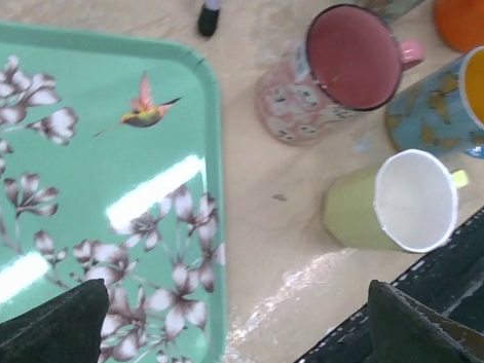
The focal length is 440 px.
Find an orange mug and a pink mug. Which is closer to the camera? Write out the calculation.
Orange mug: at (482, 12), depth ≈ 46.6 cm
Pink mug: at (334, 80), depth ≈ 35.0 cm
Depths: 35.0 < 46.6
Closer: pink mug
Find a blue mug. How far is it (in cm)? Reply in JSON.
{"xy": [463, 110], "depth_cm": 38.1}
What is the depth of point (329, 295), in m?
0.444
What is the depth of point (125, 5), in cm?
40.1
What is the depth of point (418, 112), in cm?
43.1
